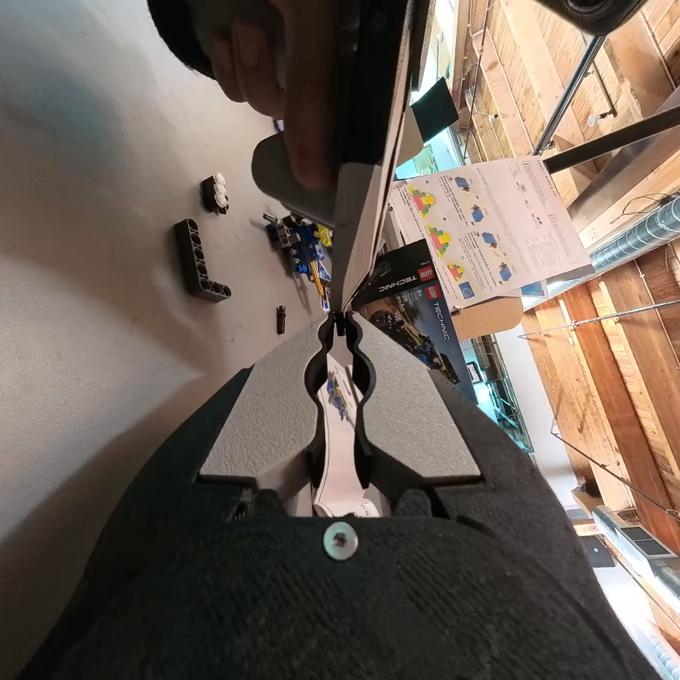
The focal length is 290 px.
Input: Pixel (529, 75) and pixel (38, 464): which one is nearer to the camera?
Output: pixel (38, 464)
Input: Depth estimate for pixel (623, 166), please. In millimeters, please.
Output: 2493 mm
Input: Can you tell how far pixel (564, 107) is from the camera in millimeters?
Output: 3366 mm
Input: How far does pixel (498, 280) lie from the point of view of this shot in millimeters?
Output: 562 mm
Input: Estimate the distance between the camera and pixel (226, 620). In millimeters, please.
Output: 41 mm
Input: What's the distance from my viewpoint to pixel (26, 343) in millimeters?
Output: 78 mm
